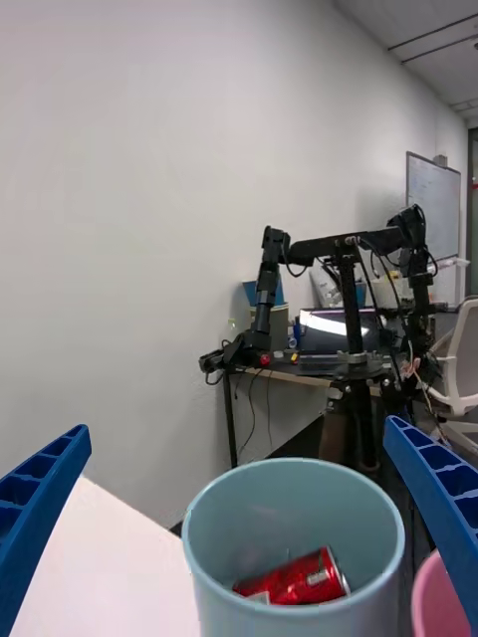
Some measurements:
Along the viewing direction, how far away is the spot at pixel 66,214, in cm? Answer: 134.0 centimetres
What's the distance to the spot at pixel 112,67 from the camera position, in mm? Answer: 1436 millimetres
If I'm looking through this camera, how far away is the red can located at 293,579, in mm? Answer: 328 millimetres
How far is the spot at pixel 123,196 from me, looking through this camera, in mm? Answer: 1499 millimetres
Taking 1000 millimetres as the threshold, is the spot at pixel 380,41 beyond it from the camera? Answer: Yep
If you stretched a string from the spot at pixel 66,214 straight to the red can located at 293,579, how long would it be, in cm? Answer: 133.1 centimetres
